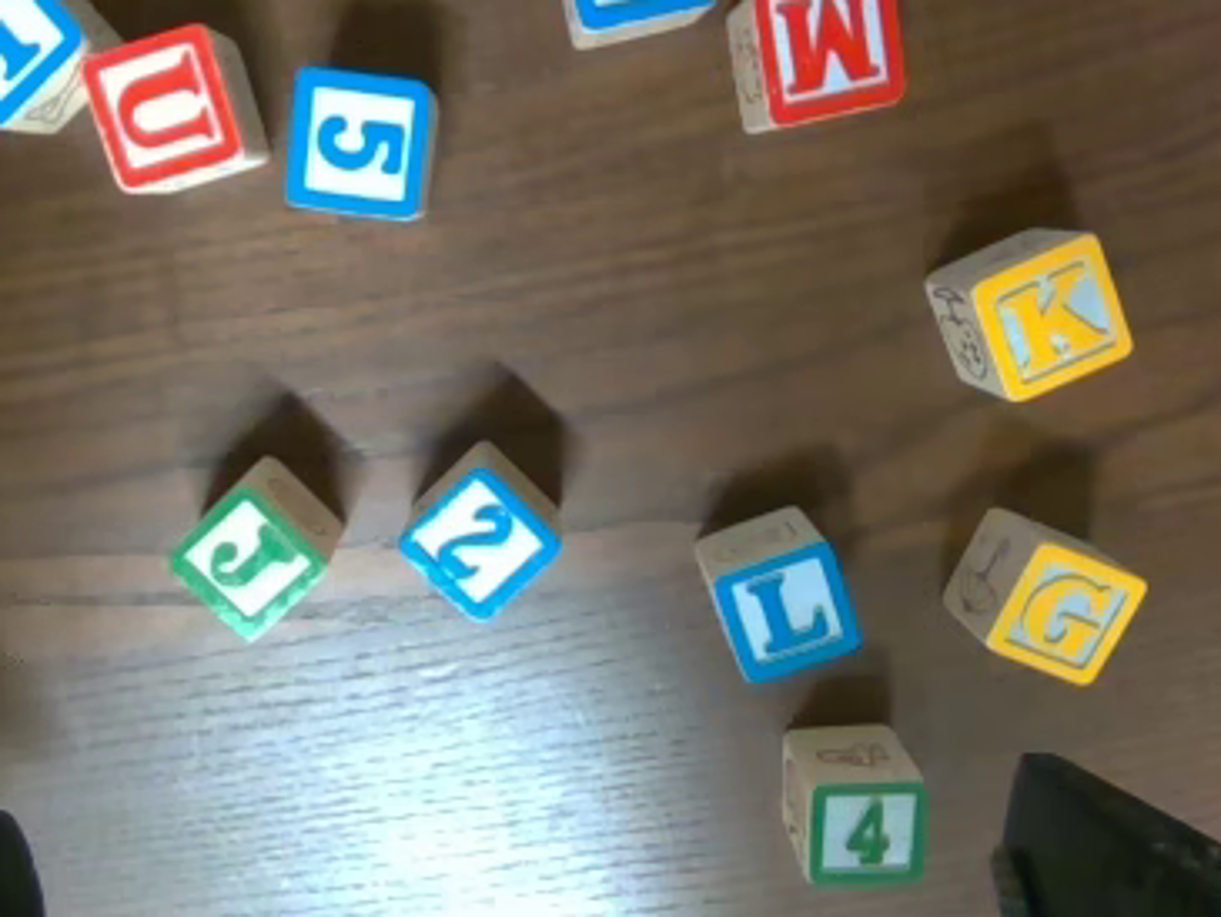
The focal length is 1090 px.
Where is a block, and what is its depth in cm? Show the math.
Position in the image: (1025, 299)
Edge pixels: (1002, 244), (1059, 386)
Apparent size = sqrt((1059 - 1002)**2 + (386 - 244)**2) = 153 px
Actual size ~ 3.6 cm
Depth = focal length * actual size / apparent size = 1090 * 3.6 / 153 = 25.6 cm
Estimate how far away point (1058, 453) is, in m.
0.29
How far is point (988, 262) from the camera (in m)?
0.26
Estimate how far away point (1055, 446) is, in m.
0.28
